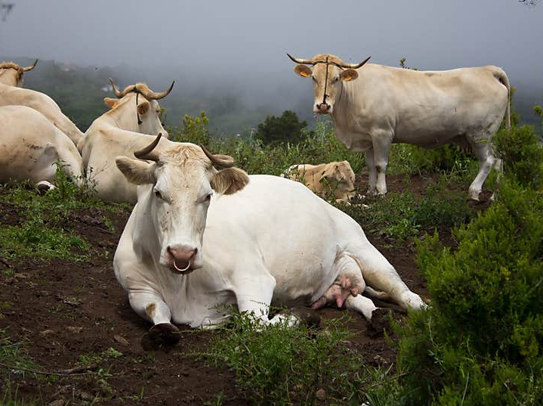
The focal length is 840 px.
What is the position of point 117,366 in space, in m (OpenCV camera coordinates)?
(-0.95, 1.01, 5.21)

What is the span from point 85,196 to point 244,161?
2.77m

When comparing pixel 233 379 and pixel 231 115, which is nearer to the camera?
pixel 233 379

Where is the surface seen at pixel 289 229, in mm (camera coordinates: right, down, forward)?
(144, 210, 6702)

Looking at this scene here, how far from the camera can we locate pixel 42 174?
414 inches

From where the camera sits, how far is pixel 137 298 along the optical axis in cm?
602

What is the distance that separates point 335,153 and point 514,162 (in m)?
8.96

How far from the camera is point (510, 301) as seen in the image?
4.07 meters

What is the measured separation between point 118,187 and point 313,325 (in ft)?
14.8

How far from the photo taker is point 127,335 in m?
5.79

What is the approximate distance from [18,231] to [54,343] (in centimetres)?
255

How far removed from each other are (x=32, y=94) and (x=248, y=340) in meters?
9.26

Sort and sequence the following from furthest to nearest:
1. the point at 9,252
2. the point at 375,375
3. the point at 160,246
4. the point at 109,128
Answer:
the point at 109,128
the point at 9,252
the point at 160,246
the point at 375,375

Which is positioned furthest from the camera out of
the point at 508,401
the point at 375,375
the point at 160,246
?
the point at 160,246

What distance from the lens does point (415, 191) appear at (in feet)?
39.7

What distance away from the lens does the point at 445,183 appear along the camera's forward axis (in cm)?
1048

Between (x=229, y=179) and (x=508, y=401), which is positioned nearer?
(x=508, y=401)

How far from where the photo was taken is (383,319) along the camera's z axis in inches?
246

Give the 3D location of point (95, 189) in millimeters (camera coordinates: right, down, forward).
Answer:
(-2071, -160, 9935)

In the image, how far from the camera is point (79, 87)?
98.1ft

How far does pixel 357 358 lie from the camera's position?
498 cm

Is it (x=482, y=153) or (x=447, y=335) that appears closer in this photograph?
(x=447, y=335)

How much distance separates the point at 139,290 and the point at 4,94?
798cm
